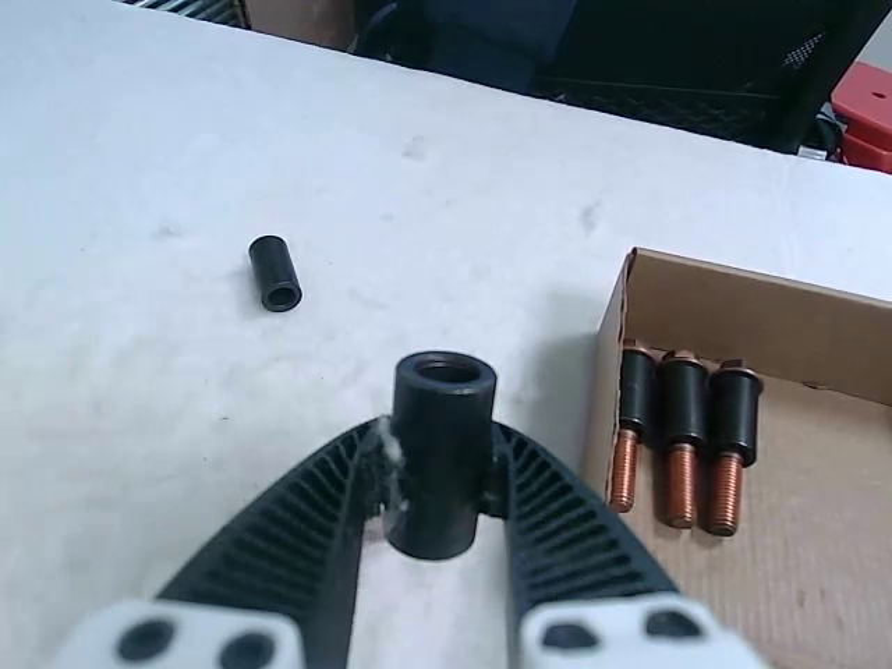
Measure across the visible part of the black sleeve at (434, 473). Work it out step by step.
Physical span ~ 4.3 cm
Endpoints: (430, 560), (441, 351)
Span in the image = sqrt((441 - 430)**2 + (560 - 351)**2) = 209 px
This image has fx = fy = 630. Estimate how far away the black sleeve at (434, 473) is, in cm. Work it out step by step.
Depth = focal length * physical span / span in the image = 630 * 4.3 / 209 = 13.0 cm
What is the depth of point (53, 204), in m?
0.312
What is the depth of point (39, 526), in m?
0.208
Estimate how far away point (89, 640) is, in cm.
7.0
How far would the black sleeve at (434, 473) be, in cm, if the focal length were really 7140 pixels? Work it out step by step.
Depth = focal length * physical span / span in the image = 7140 * 4.3 / 209 = 146.9 cm
